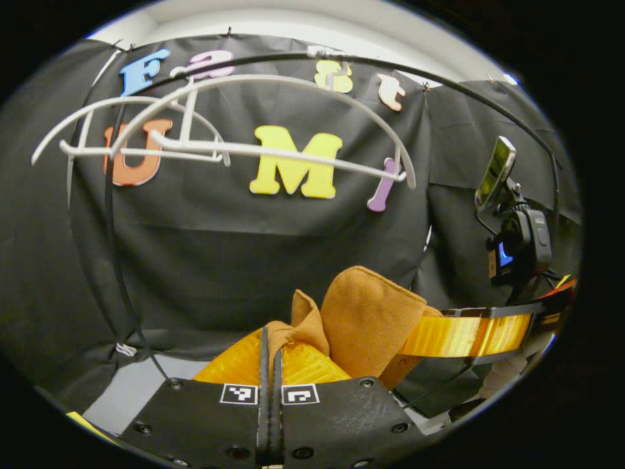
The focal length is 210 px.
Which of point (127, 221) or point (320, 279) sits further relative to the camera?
point (320, 279)

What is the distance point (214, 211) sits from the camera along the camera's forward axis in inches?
25.56

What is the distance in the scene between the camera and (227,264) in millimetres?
719

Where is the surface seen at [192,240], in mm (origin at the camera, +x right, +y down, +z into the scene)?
(-420, 24, 644)

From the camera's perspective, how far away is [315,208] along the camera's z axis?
2.597 ft

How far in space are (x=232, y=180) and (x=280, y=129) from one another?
0.876ft

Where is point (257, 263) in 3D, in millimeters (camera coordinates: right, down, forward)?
(-208, 126, 766)

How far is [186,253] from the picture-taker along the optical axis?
649 millimetres

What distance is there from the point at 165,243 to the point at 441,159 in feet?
4.15

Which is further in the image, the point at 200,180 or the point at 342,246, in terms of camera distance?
the point at 342,246

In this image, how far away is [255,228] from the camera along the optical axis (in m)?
0.72

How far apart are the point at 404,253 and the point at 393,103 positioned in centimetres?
80.5

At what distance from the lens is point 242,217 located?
69.0 cm

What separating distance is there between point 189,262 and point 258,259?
0.873 ft

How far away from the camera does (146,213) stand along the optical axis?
552 mm

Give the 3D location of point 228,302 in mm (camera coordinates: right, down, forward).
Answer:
(-342, 325, 772)

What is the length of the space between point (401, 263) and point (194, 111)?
3.648 feet

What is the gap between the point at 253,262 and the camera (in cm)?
75.8

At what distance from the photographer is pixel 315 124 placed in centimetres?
69.3

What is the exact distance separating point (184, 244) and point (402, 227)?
2.927 ft
